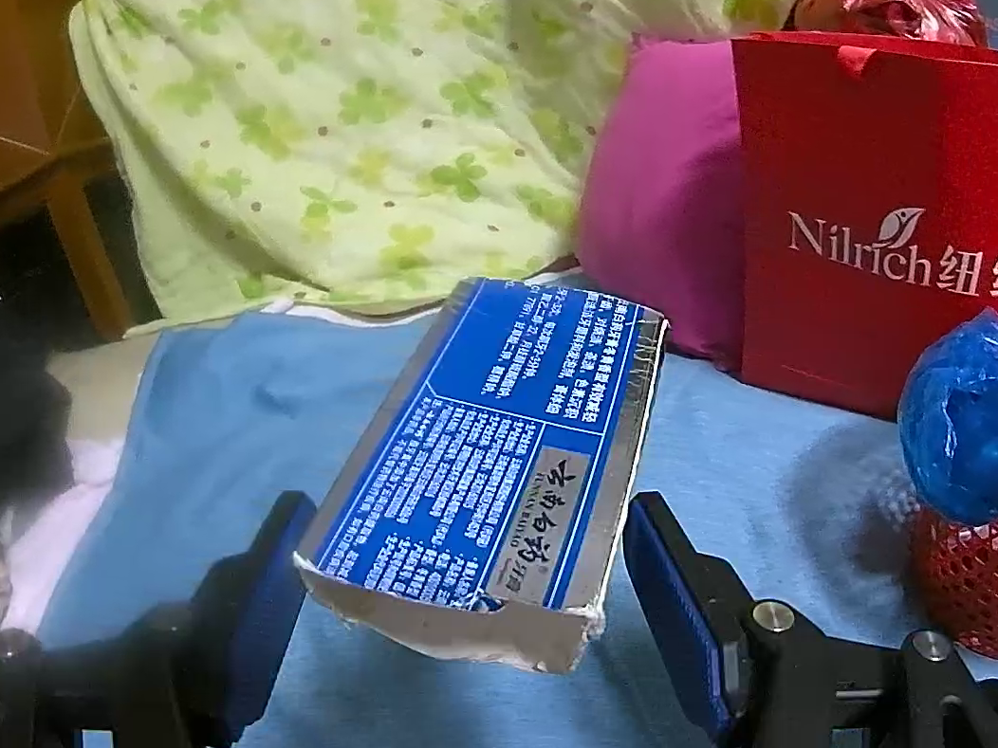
Compute the depth of the blue carton at (485, 469) in camera coordinates.
=> 11.2 cm
width of the blue carton at (485, 469)?
=> 5.6 cm
